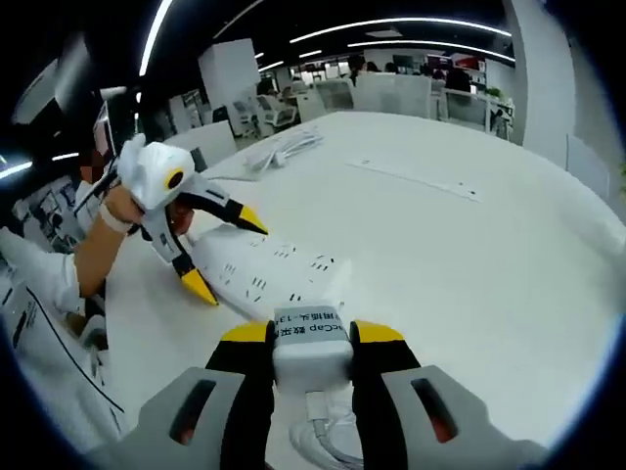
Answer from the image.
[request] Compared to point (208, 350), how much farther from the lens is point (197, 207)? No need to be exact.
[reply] I'd say 7cm.
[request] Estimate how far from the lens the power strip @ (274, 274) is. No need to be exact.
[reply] The camera is 20cm from the power strip @ (274, 274).
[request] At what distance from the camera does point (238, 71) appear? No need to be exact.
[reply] About 328cm from the camera.
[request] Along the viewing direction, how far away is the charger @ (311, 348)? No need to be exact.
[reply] It's roughly 8cm from the lens.
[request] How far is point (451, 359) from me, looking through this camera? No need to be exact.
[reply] Roughly 12cm.
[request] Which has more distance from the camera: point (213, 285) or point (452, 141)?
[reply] Point (452, 141) is more distant.
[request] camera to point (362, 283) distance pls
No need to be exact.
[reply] Point (362, 283) sits about 21cm away.
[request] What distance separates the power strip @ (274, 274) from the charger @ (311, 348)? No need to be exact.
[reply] Looks like 13cm.
